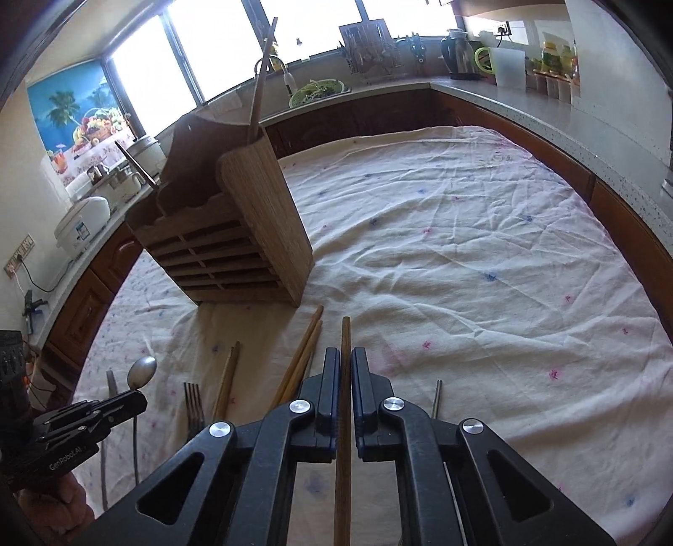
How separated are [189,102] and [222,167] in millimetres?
2163

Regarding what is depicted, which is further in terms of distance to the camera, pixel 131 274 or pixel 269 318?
pixel 131 274

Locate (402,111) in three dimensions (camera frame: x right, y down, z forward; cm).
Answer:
(26.4, -77.6, 91.9)

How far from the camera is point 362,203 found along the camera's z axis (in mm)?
305

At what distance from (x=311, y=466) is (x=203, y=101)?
2251 millimetres

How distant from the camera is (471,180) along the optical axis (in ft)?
0.93

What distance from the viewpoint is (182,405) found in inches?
7.25

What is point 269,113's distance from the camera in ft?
4.36

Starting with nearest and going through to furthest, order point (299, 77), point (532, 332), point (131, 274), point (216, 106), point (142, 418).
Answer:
point (532, 332), point (142, 418), point (131, 274), point (299, 77), point (216, 106)

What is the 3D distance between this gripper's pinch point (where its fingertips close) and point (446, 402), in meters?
0.07

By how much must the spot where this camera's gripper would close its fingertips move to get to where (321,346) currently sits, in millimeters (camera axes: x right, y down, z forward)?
(-16, 7, 63)

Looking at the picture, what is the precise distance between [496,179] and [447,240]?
0.487 ft

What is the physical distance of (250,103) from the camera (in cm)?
129.2

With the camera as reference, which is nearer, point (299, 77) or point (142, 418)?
point (142, 418)

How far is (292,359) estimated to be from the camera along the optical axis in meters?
0.19

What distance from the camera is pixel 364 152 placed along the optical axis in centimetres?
40.0

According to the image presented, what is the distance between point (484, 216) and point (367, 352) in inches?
7.31

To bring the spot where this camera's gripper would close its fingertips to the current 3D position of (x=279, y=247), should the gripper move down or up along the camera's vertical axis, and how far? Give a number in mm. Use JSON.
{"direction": "up", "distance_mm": 69}

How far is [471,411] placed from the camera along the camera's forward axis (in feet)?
0.42

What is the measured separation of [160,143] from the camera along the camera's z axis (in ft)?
4.78

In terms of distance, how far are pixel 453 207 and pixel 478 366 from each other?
7.09 inches

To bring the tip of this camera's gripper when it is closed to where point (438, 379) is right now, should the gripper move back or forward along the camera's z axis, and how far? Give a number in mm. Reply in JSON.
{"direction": "forward", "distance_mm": 21}

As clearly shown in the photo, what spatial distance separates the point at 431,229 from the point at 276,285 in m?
0.16

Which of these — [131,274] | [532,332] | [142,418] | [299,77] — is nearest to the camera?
[532,332]

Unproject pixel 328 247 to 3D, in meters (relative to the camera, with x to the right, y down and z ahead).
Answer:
(-0.014, -0.042, 0.265)

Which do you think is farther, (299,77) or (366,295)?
(299,77)

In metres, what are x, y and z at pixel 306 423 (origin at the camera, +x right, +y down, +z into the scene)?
(-0.011, 0.041, 0.071)
